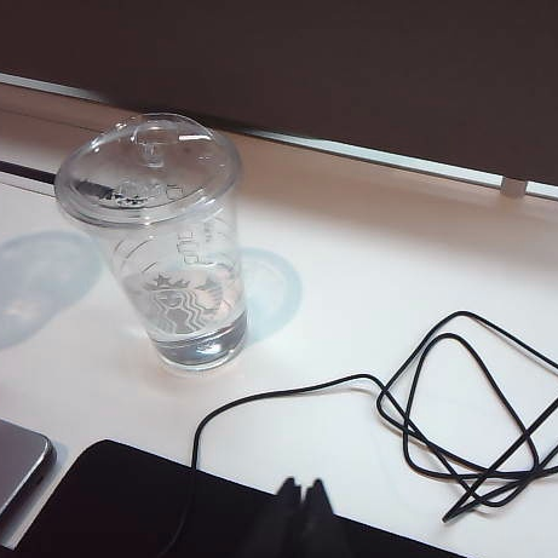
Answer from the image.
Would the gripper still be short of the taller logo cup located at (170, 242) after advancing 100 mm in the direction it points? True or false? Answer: True.
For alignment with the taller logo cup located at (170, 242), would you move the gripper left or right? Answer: left
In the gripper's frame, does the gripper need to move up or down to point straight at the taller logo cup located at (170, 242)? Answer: Down.
